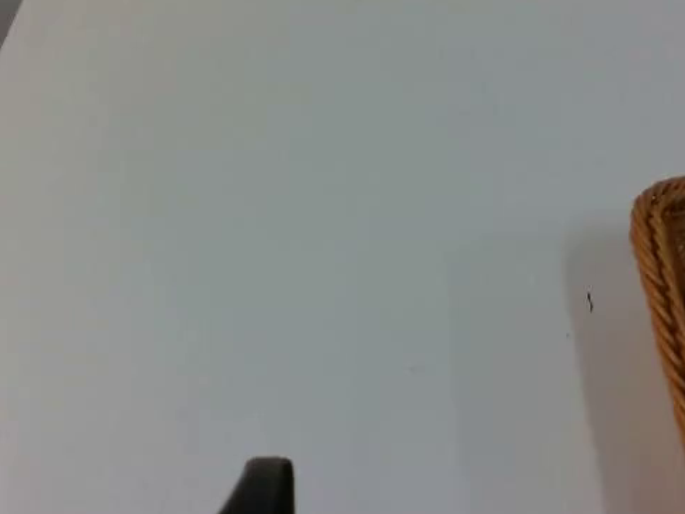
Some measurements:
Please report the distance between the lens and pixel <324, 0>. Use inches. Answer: 28 in
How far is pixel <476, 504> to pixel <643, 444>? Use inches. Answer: 4 in
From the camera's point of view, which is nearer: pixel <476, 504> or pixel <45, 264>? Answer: pixel <476, 504>
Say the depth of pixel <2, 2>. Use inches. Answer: 31 in
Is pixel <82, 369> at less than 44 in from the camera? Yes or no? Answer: yes
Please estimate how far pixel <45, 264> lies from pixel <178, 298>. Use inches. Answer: 4 in
